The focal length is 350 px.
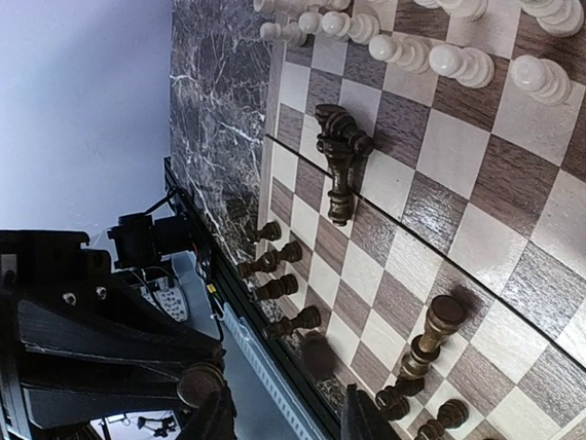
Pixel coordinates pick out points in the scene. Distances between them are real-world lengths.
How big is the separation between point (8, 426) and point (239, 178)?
32.8cm

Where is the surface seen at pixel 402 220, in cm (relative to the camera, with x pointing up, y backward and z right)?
(0.0, -16.7, 5.3)

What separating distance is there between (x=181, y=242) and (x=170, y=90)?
0.911 ft

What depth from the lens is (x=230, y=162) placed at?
40.3cm

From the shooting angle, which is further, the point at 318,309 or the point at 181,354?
the point at 318,309

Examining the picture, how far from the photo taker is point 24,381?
0.322ft

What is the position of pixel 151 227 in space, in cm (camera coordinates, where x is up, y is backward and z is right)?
(-1.2, -53.0, -22.4)

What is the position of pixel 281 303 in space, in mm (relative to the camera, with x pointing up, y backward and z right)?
(-74, -304, -10)

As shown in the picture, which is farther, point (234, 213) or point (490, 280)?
point (234, 213)

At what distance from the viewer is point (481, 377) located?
138 millimetres

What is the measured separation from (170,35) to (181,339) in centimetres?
63.7

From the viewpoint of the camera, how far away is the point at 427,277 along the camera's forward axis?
160 mm

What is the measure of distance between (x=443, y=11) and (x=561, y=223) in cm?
9.5

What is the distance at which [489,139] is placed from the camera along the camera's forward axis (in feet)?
0.391

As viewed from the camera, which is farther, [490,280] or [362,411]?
[490,280]

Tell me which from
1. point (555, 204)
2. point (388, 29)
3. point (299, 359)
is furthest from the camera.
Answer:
point (299, 359)

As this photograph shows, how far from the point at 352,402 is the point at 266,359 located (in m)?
0.361

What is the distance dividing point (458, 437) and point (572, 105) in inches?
6.63

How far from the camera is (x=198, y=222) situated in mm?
560

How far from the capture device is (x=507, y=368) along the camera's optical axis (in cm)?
12.5

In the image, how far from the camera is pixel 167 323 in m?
0.133

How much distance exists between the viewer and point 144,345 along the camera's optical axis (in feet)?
0.365

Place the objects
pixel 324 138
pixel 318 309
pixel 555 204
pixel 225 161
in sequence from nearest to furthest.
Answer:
pixel 555 204
pixel 324 138
pixel 318 309
pixel 225 161
